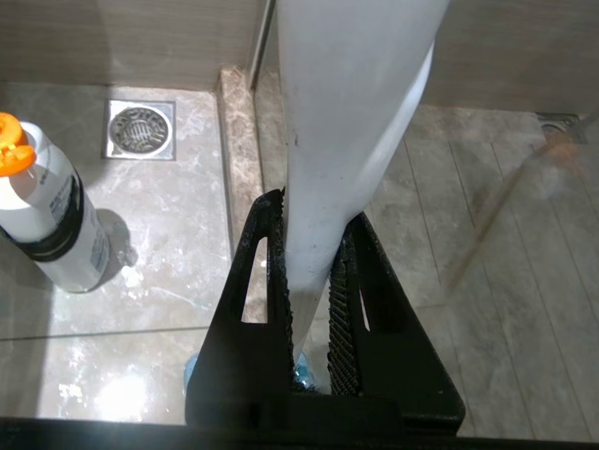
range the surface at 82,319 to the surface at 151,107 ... 32.1 cm
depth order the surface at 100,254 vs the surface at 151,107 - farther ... the surface at 151,107
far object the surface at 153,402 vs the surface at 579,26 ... the surface at 579,26
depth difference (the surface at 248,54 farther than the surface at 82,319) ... 13.0 cm
